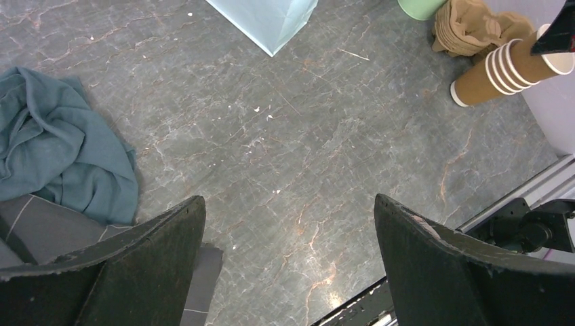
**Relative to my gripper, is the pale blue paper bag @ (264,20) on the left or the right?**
Hmm, left.

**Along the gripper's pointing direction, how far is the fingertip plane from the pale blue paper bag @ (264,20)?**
About 38.9 cm.

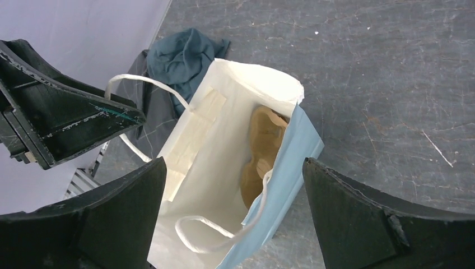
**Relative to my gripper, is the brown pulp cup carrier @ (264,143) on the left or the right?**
Hmm, right.

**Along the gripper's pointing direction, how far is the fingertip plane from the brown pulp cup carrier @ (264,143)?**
About 16.8 cm.

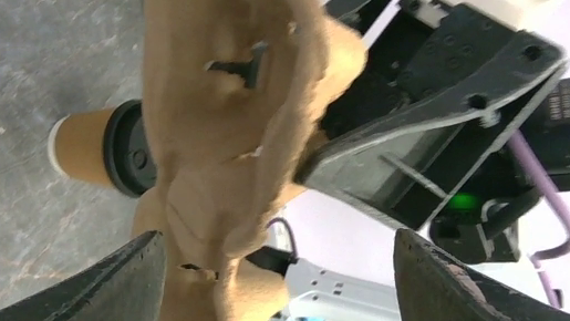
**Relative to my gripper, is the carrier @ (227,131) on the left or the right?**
Hmm, left.

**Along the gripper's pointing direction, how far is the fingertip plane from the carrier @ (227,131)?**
About 6.2 cm.

